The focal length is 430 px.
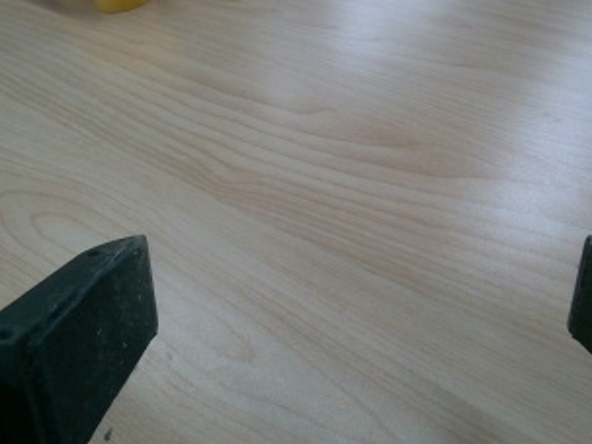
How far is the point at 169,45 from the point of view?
0.27 metres

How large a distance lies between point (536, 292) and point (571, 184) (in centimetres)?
6.8

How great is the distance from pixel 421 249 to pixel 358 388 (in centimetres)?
5.9

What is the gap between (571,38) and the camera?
288mm

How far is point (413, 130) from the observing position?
0.21m

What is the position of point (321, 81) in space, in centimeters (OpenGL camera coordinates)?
(1.5, 8.1, -24.5)

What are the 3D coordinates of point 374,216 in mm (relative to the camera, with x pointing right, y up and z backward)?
(31, 2, -168)

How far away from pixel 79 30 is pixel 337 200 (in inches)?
8.93

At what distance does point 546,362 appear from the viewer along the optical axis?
0.406ft

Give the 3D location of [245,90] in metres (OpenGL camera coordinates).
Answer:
(-0.028, 0.072, -0.238)

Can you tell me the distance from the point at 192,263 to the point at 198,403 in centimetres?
5.0

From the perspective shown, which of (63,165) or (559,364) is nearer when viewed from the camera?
(559,364)

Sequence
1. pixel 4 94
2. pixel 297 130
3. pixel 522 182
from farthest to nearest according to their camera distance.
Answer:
1. pixel 4 94
2. pixel 297 130
3. pixel 522 182

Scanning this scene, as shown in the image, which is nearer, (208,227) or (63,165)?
(208,227)

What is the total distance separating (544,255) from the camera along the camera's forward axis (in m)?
0.15

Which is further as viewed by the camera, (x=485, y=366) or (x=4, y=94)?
(x=4, y=94)

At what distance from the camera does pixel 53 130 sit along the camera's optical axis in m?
0.21

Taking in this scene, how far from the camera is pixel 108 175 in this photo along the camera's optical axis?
186mm

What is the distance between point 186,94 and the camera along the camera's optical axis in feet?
0.77

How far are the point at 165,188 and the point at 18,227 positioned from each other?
0.05 m

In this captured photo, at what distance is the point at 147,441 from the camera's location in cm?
11.1

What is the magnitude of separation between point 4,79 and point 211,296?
0.633 feet

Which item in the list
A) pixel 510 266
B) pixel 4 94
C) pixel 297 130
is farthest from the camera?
pixel 4 94
